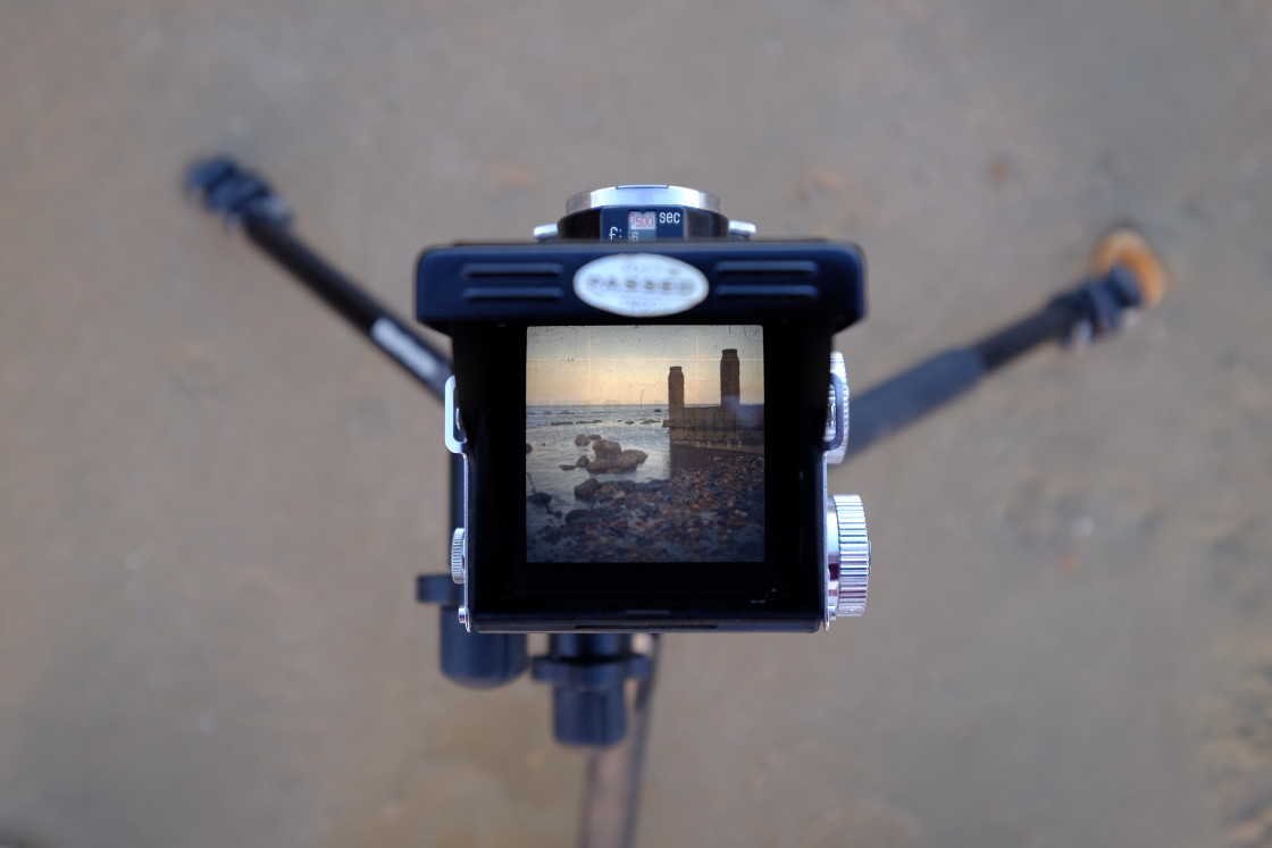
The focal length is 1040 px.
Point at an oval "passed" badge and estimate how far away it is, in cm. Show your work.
Pixel: (639, 285)
Endpoints: (574, 283), (709, 287)
Size in pixels = √((709 − 574)² + (287 − 283)²) = 135 px
Physical size ≈ 2.9 cm
Depth = focal length × physical size / size in pixels = 1040 × 2.9 / 135 = 22.3 cm
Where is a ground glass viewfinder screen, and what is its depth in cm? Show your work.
Pixel: (645, 444)
Endpoints: (526, 442), (762, 446)
Size in pixels = √((762 − 526)² + (446 − 442)²) = 236 px
Physical size ≈ 5.8 cm
Depth = focal length × physical size / size in pixels = 1040 × 5.8 / 236 = 25.6 cm
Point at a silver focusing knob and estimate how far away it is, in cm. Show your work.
Pixel: (846, 557)
Endpoints: (846, 614), (847, 495)
Size in pixels = √((847 − 846)² + (614 − 495)²) = 119 px
Physical size ≈ 3.0 cm
Depth = focal length × physical size / size in pixels = 1040 × 3.0 / 119 = 26.2 cm
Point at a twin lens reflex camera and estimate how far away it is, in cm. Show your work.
Pixel: (649, 419)
Endpoints: (558, 224), (749, 628)
Size in pixels = √((749 − 558)² + (628 − 224)²) = 447 px
Physical size ≈ 10.9 cm
Depth = focal length × physical size / size in pixels = 1040 × 10.9 / 447 = 25.4 cm
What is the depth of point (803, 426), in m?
0.249
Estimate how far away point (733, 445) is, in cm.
25.4
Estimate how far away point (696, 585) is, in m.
0.260
